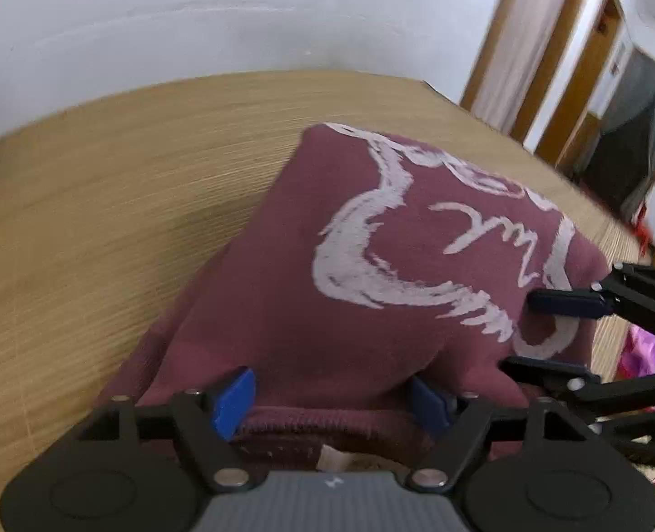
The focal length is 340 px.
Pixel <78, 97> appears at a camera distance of 41 cm.
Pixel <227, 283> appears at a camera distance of 14 cm.
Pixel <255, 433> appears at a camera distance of 12 cm.
